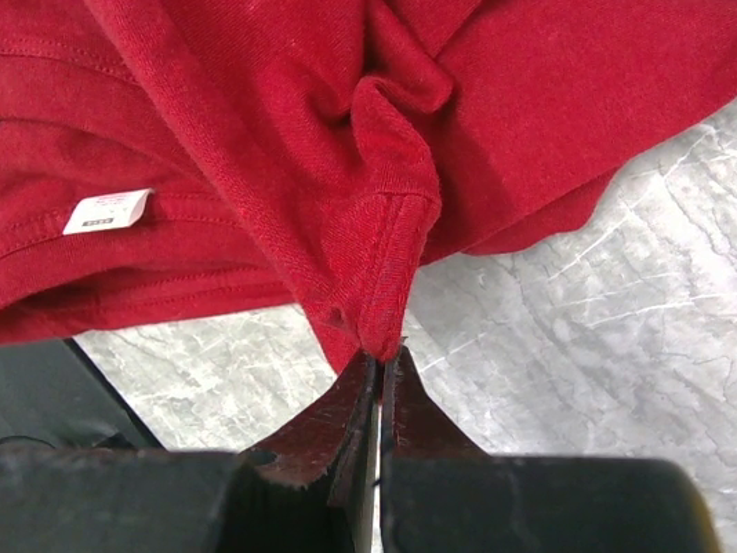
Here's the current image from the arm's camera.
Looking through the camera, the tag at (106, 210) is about 199 millimetres away.
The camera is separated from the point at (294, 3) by 150 millimetres.
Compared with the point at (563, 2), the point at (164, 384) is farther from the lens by 104 millimetres.
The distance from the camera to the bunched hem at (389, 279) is 140 millimetres.
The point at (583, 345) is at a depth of 196 millimetres.
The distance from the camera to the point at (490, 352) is 207 millimetres.
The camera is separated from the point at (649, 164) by 170 millimetres.
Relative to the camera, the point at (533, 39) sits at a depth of 154 millimetres.
